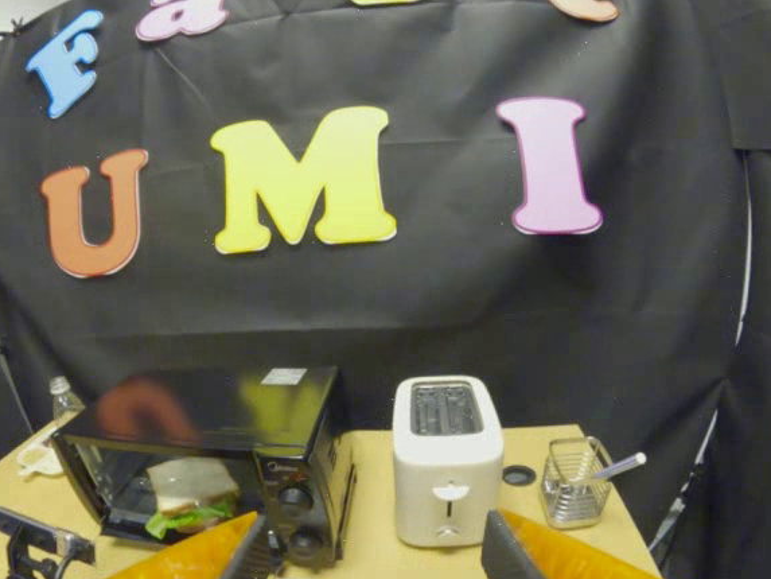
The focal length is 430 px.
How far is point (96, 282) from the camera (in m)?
0.836
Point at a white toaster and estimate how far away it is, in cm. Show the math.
Pixel: (446, 428)
Edges: (394, 461), (501, 461)
Size in pixels = 501 - 394 = 107 px
Actual size: about 10.8 cm
Depth = focal length * actual size / size in pixels = 430 * 10.8 / 107 = 43.4 cm
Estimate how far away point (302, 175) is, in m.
0.733
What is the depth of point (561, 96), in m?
0.599
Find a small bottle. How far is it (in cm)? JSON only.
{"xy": [63, 405], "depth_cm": 53.7}
